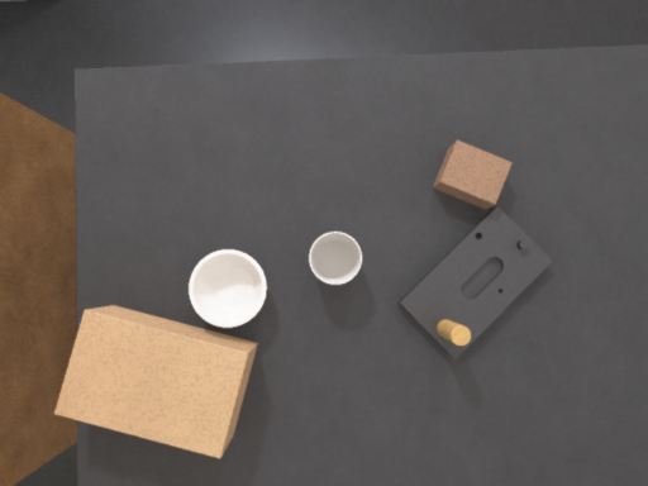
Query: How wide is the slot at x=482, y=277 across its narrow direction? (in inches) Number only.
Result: 0.9
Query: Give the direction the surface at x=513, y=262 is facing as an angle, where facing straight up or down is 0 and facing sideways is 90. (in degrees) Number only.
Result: 0
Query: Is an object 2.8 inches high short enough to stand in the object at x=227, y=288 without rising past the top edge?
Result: no
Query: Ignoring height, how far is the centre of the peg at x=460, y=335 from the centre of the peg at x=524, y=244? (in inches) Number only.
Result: 5.7
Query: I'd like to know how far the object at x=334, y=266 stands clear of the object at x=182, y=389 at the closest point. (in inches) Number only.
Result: 4.6
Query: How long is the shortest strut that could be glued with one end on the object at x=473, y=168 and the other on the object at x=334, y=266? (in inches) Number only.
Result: 5.2
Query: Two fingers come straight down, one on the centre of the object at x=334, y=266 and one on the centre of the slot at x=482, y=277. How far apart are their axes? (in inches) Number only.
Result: 7.5
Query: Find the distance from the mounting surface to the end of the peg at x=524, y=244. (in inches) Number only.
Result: 0.4
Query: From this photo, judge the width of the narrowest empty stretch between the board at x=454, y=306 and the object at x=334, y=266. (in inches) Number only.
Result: 2.8
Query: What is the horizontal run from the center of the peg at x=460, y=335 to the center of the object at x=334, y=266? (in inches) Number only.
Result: 6.6
